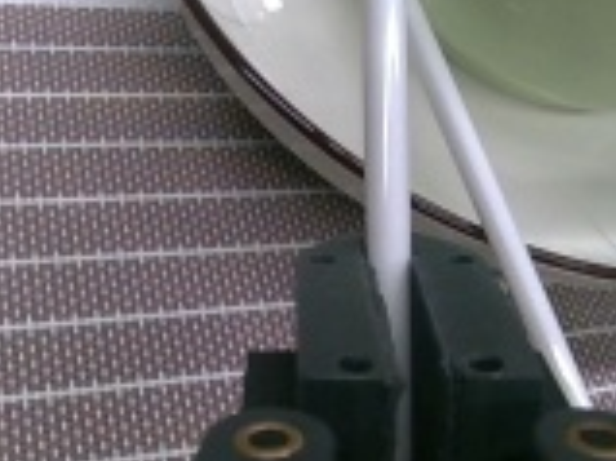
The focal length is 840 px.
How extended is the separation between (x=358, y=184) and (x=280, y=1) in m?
0.069

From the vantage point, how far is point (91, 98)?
6.78 inches

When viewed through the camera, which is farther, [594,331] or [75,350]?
[594,331]

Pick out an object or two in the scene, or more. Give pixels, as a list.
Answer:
- white chopstick (381, 29)

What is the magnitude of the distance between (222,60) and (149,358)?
0.054 m

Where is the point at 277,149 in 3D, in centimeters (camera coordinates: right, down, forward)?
(-0.7, -1.7, 18.0)

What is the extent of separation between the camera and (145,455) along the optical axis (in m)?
0.138

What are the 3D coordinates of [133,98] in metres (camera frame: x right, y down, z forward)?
(-0.036, -0.027, 0.175)

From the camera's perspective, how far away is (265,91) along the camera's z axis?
144 mm

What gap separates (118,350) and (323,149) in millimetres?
50

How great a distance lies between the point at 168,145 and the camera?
0.563 feet

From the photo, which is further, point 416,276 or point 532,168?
point 532,168

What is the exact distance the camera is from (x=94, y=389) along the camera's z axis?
0.463 feet

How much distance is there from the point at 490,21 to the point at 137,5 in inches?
3.06

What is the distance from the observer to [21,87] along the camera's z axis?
169mm

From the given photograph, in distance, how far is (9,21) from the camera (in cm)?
17.7

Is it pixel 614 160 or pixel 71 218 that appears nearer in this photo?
pixel 71 218

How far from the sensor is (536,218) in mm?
180
